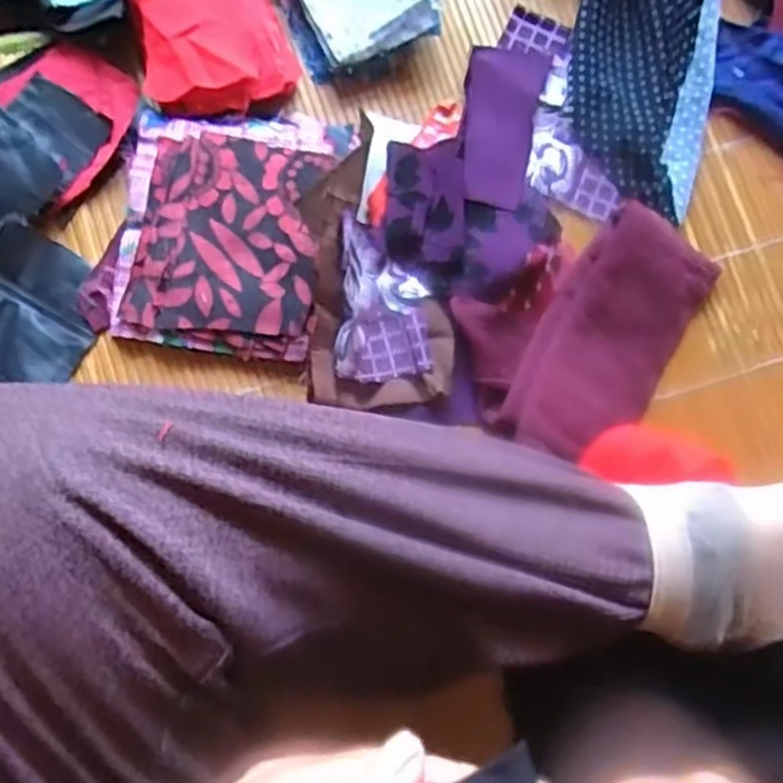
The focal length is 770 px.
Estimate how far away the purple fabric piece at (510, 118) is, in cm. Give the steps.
Endpoints: (513, 50), (485, 204)
True size ≈ 8.6 cm
Apparent size = sqrt((513 - 485)^2 + (204 - 50)^2) = 157 px
Depth = focal length * true size / apparent size = 770 * 8.6 / 157 = 42.2 cm
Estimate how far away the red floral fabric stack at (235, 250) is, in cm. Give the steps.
Endpoints: (244, 119), (189, 350)
True size ≈ 12.2 cm
Apparent size = sqrt((244 - 189)^2 + (350 - 119)^2) = 237 px
Depth = focal length * true size / apparent size = 770 * 12.2 / 237 = 39.6 cm
